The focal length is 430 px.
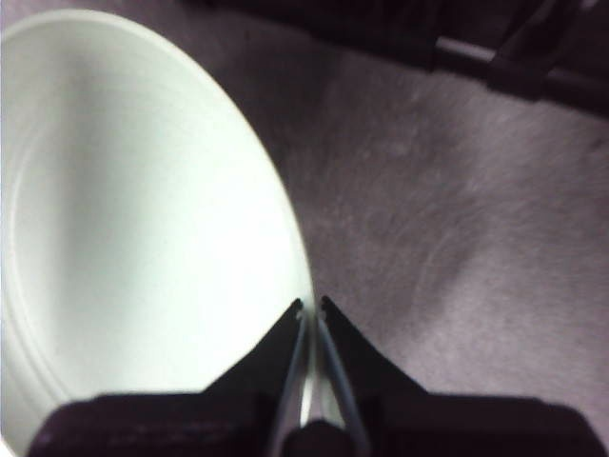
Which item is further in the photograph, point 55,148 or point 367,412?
point 55,148

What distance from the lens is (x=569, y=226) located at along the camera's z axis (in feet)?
0.644

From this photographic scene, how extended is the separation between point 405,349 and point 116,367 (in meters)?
0.139

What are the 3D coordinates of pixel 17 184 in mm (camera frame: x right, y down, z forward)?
(-131, -19, 192)

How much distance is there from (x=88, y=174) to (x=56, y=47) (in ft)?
0.173

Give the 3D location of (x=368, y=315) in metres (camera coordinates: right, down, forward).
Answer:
(0.030, 0.047, 0.229)

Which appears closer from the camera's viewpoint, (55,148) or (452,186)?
(55,148)

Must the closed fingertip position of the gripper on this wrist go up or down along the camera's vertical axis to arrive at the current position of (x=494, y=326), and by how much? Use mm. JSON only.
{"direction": "down", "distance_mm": 22}

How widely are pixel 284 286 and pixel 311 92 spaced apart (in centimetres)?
13.2

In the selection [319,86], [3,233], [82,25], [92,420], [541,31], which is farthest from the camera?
[319,86]

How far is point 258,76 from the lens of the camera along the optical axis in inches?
9.94

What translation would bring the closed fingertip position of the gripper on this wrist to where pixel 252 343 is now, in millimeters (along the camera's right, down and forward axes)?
(-22, 17, 27)

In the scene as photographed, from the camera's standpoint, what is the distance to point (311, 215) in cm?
24.1

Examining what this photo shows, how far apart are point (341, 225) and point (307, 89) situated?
3.11 inches

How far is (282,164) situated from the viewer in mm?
248

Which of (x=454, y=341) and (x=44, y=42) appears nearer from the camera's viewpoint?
(x=44, y=42)

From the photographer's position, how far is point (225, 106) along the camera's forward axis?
14.0 centimetres

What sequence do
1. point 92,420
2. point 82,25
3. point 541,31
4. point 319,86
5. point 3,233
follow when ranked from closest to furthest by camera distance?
point 92,420 < point 82,25 < point 541,31 < point 3,233 < point 319,86

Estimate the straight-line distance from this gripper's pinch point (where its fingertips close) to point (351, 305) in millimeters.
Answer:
103

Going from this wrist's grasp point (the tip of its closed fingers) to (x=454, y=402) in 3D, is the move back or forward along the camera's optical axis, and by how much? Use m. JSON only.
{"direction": "back", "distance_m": 0.076}

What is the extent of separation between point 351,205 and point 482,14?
0.348 feet

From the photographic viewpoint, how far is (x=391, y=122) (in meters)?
0.225

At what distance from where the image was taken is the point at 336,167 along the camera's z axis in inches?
9.28

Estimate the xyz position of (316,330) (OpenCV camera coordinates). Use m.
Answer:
(0.001, 0.027, 0.113)

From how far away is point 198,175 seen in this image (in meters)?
0.161

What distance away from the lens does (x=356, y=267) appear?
232 mm

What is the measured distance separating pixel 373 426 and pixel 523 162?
176mm
